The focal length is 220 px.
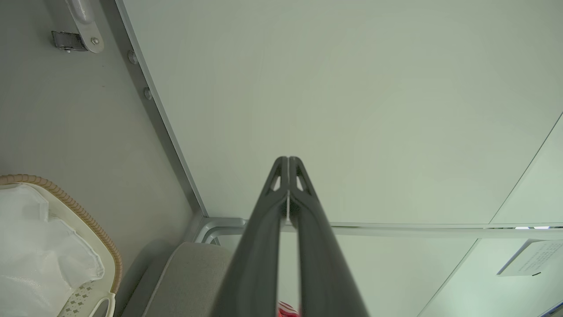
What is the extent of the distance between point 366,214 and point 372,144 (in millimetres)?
335

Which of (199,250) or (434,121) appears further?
(199,250)

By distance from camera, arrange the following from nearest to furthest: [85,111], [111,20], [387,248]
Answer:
[85,111], [111,20], [387,248]

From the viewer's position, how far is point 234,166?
0.76 meters

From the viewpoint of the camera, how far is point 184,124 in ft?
2.22

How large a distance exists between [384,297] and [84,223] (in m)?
1.50

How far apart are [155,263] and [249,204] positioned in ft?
1.21

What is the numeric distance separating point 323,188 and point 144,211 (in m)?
0.61

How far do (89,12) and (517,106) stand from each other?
3.346 feet

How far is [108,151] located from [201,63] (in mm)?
340

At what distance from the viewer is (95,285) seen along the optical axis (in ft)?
1.25

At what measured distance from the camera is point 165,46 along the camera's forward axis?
1.785 feet

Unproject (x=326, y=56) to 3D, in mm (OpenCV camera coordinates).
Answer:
(106, -229, 521)

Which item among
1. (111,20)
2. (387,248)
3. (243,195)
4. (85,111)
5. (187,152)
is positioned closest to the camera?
(85,111)

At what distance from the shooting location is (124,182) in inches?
23.44

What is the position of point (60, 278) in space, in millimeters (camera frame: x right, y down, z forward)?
(-409, 238, 360)

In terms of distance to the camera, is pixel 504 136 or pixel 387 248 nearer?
pixel 504 136

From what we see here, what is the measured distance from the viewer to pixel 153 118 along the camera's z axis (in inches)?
28.21

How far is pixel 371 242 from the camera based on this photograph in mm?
932

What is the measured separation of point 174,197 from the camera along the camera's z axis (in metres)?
0.83

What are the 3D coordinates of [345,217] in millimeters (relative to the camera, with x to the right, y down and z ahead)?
(252, 272, 859)

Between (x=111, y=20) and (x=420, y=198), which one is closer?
(x=111, y=20)

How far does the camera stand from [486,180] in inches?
26.55
